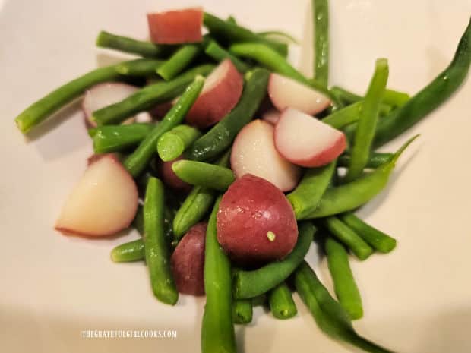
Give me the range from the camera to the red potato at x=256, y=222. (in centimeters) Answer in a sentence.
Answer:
I'd say 29.7 cm.
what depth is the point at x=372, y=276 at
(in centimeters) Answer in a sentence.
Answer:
It's 32.4 cm away.
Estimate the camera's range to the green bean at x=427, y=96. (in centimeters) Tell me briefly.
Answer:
Approximately 35.6 cm.
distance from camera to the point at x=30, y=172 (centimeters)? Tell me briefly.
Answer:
Roughly 35.4 cm.
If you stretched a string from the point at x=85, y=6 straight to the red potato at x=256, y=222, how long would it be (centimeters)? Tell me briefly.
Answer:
Approximately 17.5 cm.
